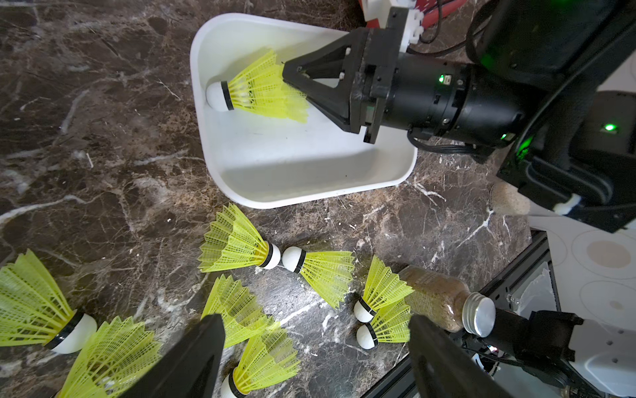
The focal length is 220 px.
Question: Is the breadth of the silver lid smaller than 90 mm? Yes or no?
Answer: yes

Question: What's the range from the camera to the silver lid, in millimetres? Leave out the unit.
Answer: 246

